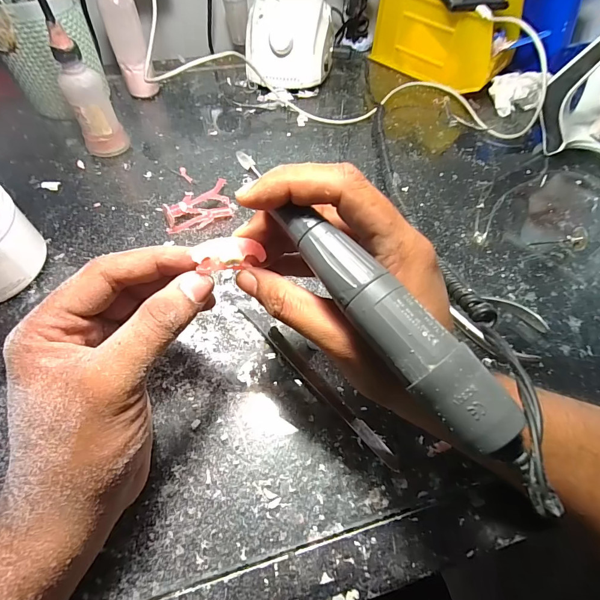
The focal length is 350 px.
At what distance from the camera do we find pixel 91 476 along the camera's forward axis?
144 millimetres

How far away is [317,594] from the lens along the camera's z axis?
0.19 m

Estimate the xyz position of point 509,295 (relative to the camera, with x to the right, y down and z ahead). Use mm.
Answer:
(184, -3, 305)

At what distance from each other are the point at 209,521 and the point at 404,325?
0.17 meters

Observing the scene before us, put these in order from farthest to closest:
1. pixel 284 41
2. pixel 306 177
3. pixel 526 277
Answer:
pixel 284 41 > pixel 526 277 > pixel 306 177

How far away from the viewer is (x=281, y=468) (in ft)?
0.73

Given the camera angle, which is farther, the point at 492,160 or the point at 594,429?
the point at 492,160

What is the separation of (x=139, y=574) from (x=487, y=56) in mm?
595

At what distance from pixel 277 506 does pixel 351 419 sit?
0.07 meters

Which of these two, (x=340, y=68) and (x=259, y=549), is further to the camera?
(x=340, y=68)

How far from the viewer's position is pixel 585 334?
0.929 ft

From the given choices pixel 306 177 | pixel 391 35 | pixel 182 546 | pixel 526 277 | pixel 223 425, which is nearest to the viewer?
pixel 306 177

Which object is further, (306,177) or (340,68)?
(340,68)

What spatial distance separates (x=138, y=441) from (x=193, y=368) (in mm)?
102

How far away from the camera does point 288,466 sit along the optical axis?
0.736ft

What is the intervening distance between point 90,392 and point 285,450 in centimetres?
13.2

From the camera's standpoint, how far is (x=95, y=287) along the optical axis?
6.57 inches

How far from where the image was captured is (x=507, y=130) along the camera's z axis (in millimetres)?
454

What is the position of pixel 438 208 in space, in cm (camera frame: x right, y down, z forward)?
(14.2, -9.4, 36.0)

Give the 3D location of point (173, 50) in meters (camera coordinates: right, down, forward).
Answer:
(-0.184, -0.363, 0.522)

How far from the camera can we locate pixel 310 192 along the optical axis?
0.485 feet

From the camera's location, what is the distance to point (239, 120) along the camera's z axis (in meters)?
0.43

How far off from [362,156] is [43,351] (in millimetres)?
358
